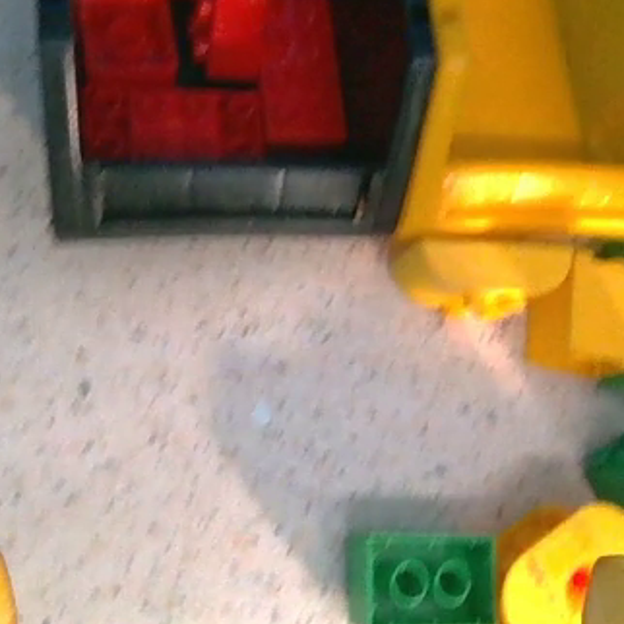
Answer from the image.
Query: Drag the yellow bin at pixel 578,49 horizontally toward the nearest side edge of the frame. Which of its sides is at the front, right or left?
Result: right
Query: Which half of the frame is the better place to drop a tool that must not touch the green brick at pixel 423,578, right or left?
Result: left
